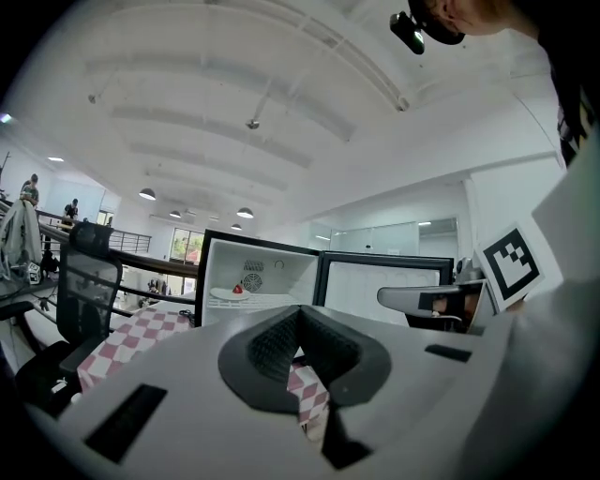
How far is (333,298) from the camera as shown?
0.449 meters

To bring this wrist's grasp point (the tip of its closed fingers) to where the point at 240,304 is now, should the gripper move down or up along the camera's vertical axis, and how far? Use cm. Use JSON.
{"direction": "down", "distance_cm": 16.2}

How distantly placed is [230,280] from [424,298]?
0.609 meters

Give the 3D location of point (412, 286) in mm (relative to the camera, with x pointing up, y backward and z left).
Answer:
(-134, -319, -315)

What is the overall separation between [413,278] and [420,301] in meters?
0.285

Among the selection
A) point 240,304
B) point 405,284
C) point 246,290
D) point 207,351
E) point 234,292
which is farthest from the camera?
point 246,290

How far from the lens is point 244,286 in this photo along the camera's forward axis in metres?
0.566

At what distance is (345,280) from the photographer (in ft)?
1.445

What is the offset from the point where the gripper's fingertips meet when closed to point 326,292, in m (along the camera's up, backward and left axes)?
(-0.136, -0.354, -0.087)

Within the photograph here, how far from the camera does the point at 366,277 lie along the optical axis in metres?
0.404

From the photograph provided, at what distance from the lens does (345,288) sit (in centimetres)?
43.5

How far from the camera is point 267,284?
2.062 feet

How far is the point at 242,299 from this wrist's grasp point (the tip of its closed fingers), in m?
0.424

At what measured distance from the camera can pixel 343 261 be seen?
0.456m

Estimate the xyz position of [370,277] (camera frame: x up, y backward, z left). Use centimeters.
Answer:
(-12.1, -39.6, -21.8)

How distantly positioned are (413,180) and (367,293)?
1858 mm

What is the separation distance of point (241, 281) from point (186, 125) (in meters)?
3.421

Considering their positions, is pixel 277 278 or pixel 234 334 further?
pixel 277 278

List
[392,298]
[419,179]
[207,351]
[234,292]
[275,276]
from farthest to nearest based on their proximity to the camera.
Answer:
1. [419,179]
2. [275,276]
3. [234,292]
4. [392,298]
5. [207,351]

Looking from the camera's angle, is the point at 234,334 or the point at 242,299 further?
the point at 242,299

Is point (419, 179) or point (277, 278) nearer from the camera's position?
point (277, 278)

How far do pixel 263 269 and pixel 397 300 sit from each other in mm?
568

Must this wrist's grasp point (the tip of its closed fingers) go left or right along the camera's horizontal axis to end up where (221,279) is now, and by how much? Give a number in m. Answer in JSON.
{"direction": "left", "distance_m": 0.323}

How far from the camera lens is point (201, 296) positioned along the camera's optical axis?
322 mm

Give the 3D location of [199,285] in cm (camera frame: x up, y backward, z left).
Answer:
(-12.7, -32.4, 26.8)

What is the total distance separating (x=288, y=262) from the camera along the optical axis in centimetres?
68.0
